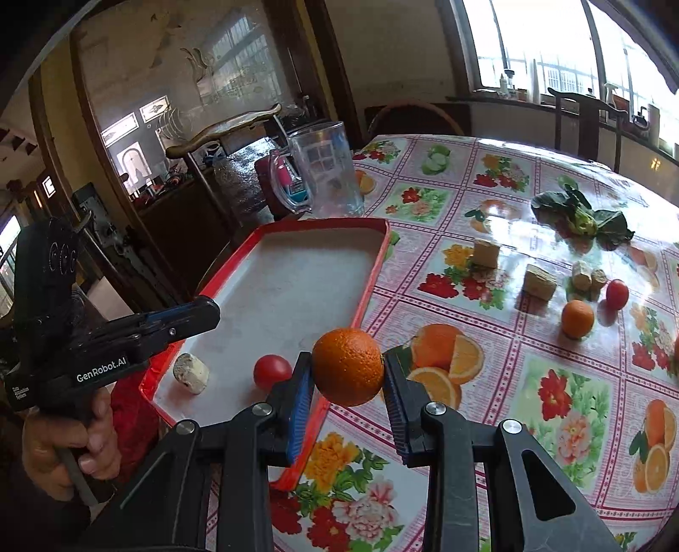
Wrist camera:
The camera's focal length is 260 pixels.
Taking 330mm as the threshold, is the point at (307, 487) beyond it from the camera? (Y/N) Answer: N.
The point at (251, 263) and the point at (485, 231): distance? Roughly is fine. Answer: 324mm.
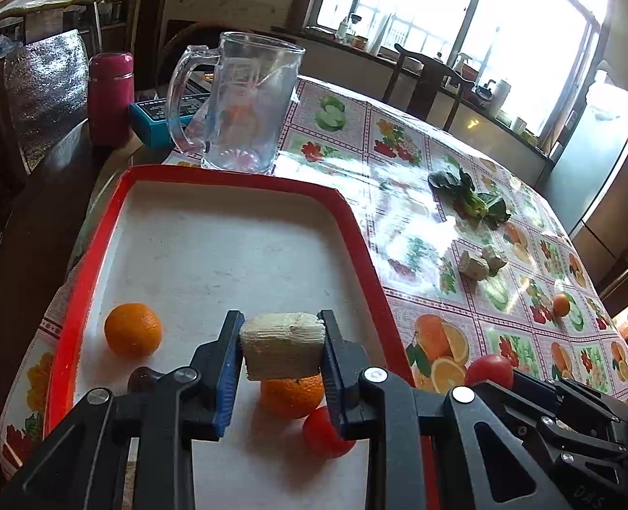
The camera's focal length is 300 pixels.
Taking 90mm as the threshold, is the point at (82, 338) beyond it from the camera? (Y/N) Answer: Y.
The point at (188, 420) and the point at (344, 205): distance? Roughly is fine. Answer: 238mm.
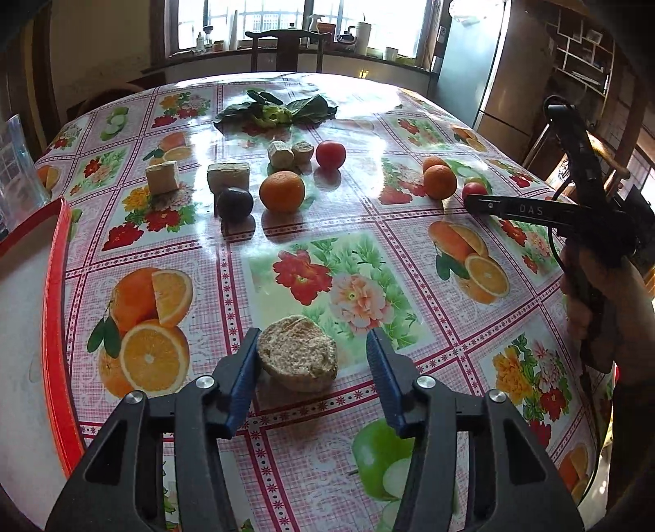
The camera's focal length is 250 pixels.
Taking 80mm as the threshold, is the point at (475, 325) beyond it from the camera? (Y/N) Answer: Y.
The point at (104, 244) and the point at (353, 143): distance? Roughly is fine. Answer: 301mm.
